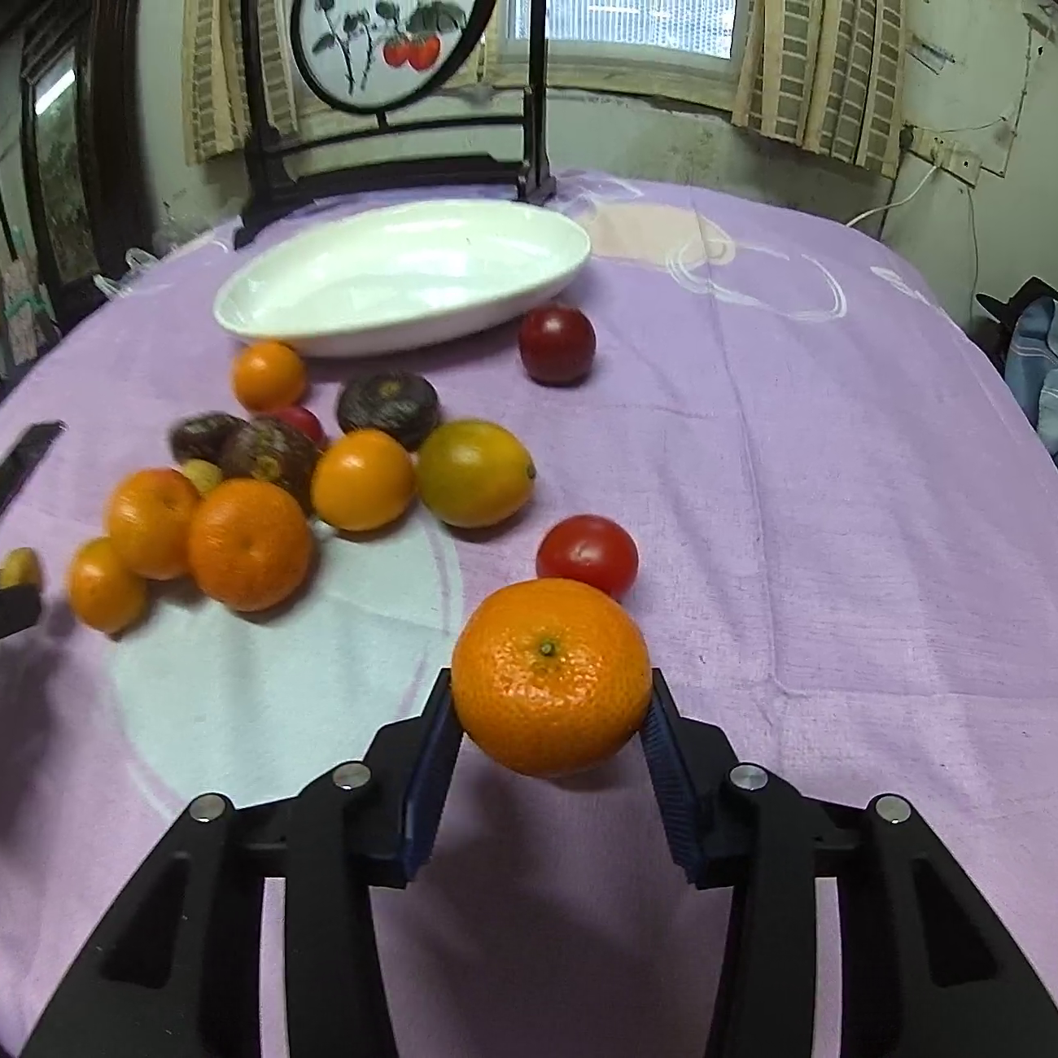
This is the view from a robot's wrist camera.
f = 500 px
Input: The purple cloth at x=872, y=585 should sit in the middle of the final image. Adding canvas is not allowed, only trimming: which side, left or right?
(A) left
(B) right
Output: A
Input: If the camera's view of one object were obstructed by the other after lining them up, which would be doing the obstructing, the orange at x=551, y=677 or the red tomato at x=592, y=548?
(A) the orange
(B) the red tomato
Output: A
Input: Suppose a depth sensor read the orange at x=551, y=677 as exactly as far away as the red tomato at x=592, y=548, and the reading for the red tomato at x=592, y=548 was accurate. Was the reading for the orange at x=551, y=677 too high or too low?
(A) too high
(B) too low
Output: A
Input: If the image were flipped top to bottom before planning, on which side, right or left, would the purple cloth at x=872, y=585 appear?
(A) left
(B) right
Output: B
